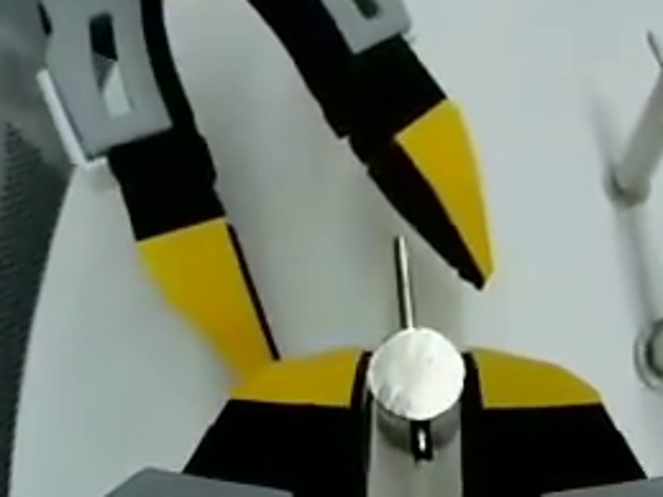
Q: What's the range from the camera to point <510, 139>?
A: approx. 20.2 centimeters
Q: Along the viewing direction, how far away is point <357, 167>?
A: approx. 20.7 centimeters
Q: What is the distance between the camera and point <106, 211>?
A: approx. 21.4 centimeters
